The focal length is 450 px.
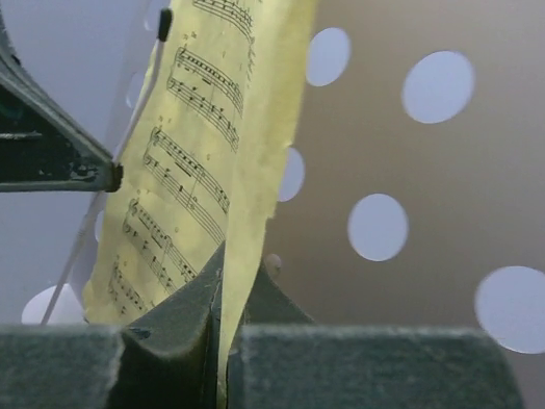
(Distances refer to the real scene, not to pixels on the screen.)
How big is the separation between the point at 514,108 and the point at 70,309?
0.255 m

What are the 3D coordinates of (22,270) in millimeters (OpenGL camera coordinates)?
(-342, -90, -603)

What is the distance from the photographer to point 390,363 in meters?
0.033

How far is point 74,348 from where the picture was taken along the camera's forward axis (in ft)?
0.107

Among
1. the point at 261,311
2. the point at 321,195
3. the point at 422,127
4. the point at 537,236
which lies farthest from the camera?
the point at 321,195

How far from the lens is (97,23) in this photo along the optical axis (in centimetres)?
48.9

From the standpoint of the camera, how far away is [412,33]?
5.47 inches

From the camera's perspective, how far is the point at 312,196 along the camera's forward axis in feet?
0.534

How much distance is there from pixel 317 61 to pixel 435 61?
44 mm

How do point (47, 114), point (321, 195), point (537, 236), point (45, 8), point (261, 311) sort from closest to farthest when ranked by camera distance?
point (261, 311) → point (537, 236) → point (321, 195) → point (47, 114) → point (45, 8)

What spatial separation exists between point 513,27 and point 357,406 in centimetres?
12.1

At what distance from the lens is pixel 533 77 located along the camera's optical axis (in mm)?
115

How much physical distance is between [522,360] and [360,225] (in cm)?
5.8

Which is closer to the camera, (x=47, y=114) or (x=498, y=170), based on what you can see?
(x=498, y=170)

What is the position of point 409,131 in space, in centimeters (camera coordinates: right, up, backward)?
(4.2, 2.2, -13.9)

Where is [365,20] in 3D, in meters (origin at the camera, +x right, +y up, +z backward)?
(0.031, 0.062, -0.151)

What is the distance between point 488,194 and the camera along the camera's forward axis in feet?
0.396

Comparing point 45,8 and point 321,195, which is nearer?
point 321,195

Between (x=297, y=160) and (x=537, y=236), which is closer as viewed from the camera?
(x=537, y=236)

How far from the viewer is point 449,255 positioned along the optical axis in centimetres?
12.7

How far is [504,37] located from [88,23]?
48.1 centimetres

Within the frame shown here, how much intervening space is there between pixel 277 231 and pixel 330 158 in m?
0.035

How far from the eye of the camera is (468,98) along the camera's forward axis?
0.126 m
